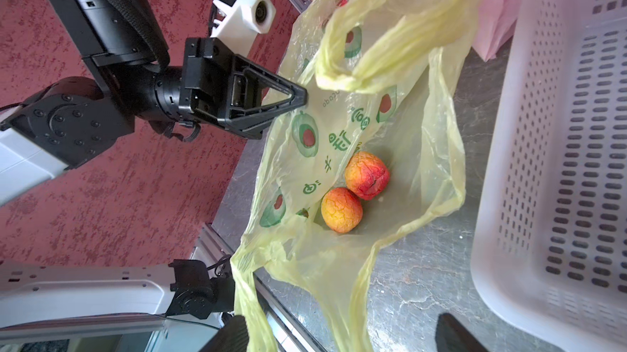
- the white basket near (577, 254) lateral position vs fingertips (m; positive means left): -0.231
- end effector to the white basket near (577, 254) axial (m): 0.122
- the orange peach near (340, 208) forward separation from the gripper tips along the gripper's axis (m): 0.246
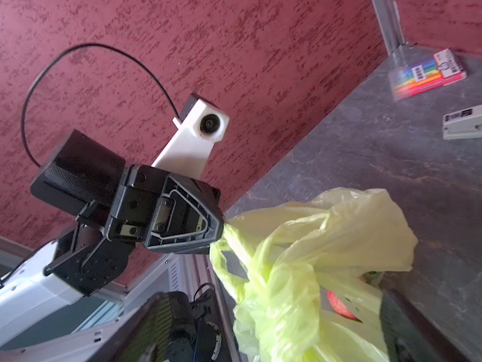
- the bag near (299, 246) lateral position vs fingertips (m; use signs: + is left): -0.017
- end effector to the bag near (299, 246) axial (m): 0.060
